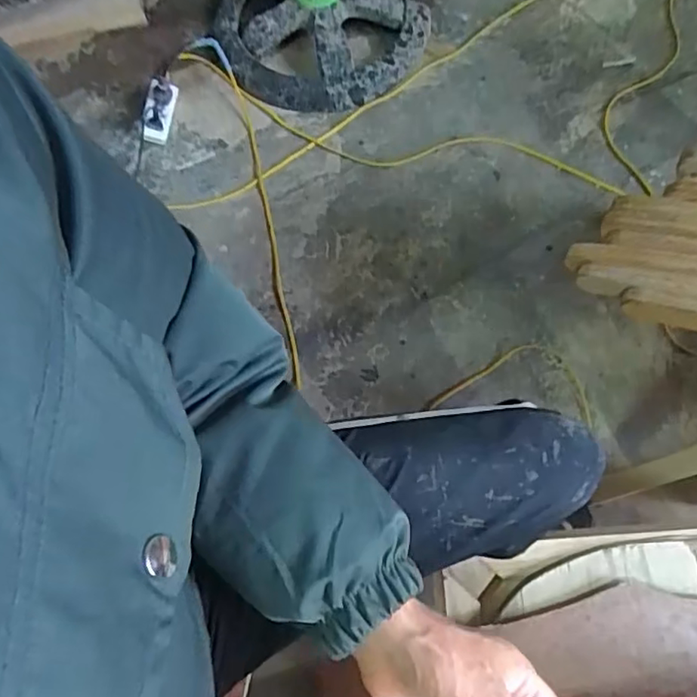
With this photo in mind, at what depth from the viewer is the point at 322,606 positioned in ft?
1.150

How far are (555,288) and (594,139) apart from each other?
384mm

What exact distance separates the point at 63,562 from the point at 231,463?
187 millimetres

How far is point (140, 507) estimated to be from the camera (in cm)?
20.3

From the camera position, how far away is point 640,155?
4.081 feet

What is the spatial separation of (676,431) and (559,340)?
248 millimetres

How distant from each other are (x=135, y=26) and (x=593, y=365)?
123.8 cm

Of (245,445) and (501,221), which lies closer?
(245,445)

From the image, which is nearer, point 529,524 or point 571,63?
point 529,524

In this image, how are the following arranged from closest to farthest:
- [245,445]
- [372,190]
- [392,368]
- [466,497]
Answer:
[245,445]
[466,497]
[392,368]
[372,190]

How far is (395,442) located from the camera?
0.501 m

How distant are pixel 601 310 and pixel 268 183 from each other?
2.306ft

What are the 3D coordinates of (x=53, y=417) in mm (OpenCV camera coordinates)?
(-83, 20, 174)

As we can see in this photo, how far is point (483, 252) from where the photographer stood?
1.142 m

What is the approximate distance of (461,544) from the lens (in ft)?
1.632

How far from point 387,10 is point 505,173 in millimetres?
414

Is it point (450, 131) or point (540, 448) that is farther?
point (450, 131)

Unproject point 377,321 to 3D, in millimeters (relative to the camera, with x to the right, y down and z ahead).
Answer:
(56, -50, 1102)

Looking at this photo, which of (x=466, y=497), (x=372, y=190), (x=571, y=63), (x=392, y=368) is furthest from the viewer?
(x=571, y=63)

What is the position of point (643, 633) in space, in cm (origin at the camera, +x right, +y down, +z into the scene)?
(27.2, 26.2, 53.3)

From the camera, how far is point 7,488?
15.8 centimetres

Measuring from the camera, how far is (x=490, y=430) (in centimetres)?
50.4

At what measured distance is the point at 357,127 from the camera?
48.47 inches
